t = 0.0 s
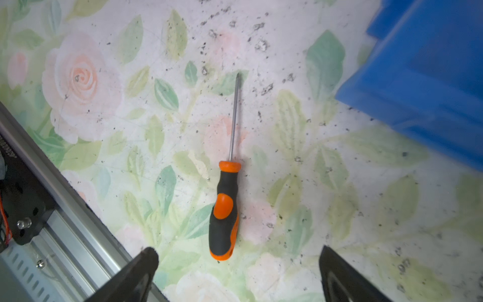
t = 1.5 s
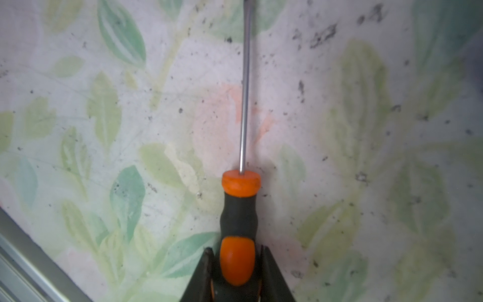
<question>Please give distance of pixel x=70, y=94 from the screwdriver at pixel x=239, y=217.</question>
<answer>It's about 0.117 metres.</answer>
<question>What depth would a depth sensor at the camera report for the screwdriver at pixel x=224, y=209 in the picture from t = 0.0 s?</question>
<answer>The depth is 0.140 metres.</answer>
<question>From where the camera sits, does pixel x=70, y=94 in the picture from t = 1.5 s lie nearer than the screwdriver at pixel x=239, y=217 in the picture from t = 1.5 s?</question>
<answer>no</answer>
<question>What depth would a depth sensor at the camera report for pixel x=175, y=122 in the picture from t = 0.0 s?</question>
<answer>Its depth is about 0.168 metres.</answer>
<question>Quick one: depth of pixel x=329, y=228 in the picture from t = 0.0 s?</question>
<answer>It's 0.145 metres away.</answer>
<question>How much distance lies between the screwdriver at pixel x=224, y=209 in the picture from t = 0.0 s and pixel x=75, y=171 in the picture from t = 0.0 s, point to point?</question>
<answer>Straight line: 0.188 metres.</answer>
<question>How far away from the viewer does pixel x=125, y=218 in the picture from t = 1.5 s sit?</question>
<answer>Roughly 0.108 metres.</answer>
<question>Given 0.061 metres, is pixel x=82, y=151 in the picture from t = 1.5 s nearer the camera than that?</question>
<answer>no</answer>
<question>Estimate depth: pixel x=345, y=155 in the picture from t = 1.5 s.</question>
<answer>About 0.081 metres from the camera.</answer>
